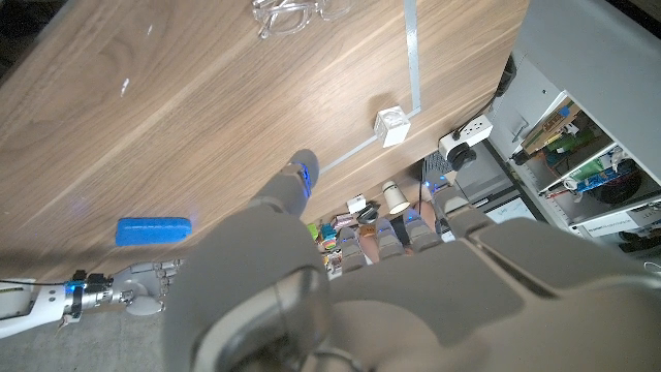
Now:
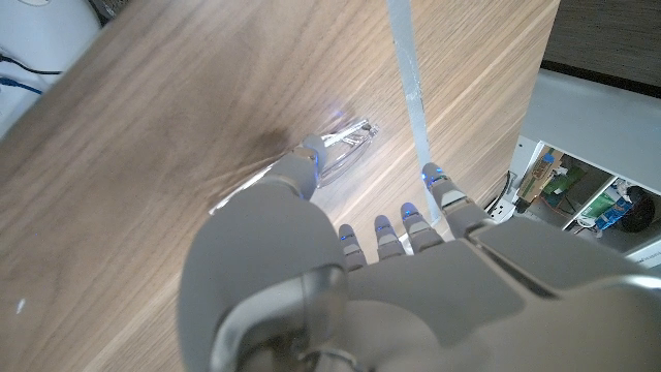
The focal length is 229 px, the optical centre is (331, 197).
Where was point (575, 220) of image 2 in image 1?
[562, 181]
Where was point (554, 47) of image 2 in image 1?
out of view
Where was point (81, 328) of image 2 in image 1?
[172, 65]
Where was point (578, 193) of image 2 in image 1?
[579, 157]
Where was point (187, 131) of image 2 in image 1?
out of view
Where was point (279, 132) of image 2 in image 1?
out of view
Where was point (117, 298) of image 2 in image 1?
[192, 52]
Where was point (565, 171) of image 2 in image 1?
[576, 130]
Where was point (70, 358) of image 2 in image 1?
[164, 86]
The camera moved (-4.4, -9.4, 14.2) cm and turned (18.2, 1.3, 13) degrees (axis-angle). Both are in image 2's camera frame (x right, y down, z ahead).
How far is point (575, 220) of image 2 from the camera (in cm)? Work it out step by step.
Match in image 1: (562, 181)
Lens distortion: small
With the camera's turn undone = (562, 181) rotated by (-18.2, -1.3, -13) degrees = (549, 203)
Disparity in x = 549 - 575 = -26 px
Pixels from centre = 549 - 331 = 218 px
Depth = (focal length * move right - pixels from centre * move ahead) / disparity = (229 * (-4.4) - 218 * 14.2) / (-26) = (-1007.6 - 3095.6) / (-26) = -4103.2 / (-26) = 157.8 cm
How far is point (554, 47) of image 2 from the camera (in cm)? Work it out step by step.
Match in image 1: out of view, so can't triangulate
Depth: about 123.1 cm
